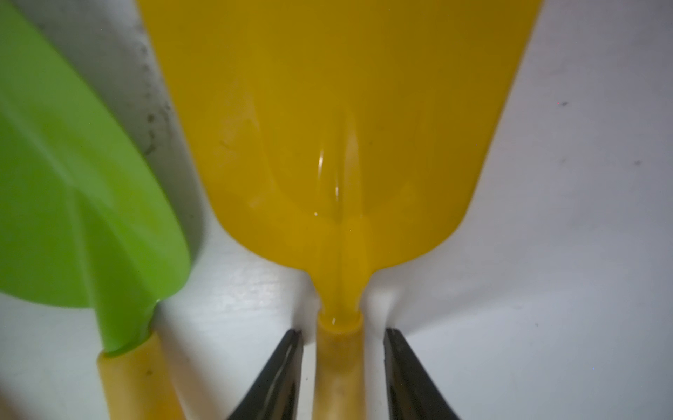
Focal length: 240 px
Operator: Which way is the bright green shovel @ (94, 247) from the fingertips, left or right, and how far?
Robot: Left: 76 mm
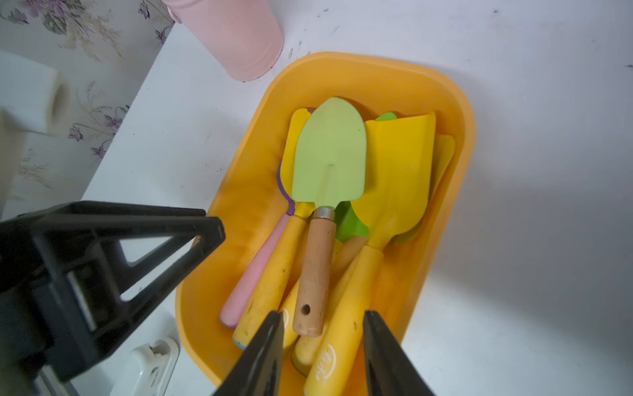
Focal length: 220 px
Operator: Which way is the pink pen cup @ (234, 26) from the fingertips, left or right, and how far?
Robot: Left: 92 mm
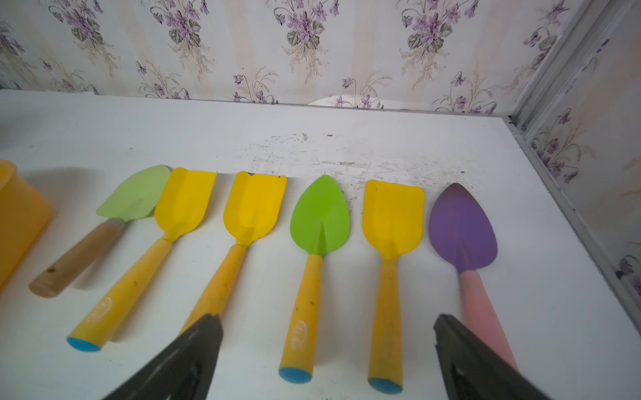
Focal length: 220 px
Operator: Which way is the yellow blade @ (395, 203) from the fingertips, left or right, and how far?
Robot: Right: 96 mm
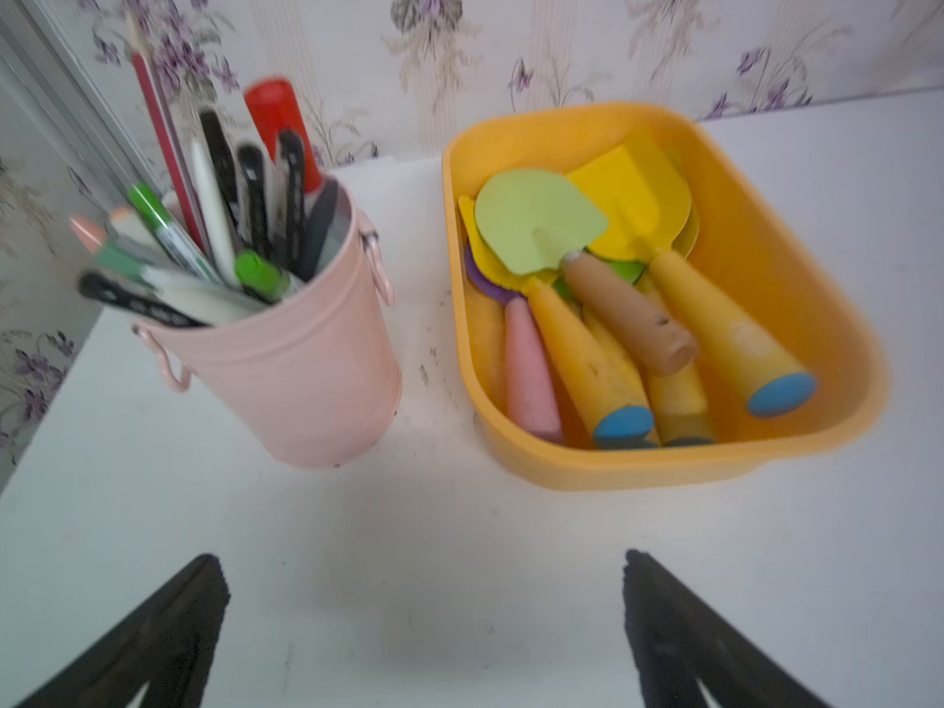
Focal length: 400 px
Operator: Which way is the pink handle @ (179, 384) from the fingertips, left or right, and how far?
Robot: Left: 111 mm
